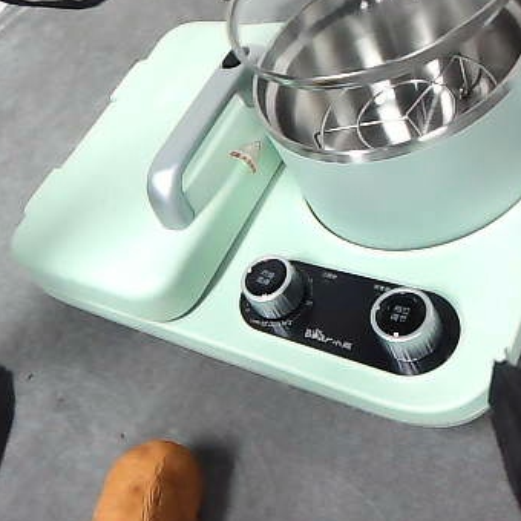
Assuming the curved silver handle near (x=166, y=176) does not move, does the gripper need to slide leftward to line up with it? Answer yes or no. Yes.
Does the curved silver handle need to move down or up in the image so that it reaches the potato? Down.
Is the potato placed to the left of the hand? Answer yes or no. Yes.
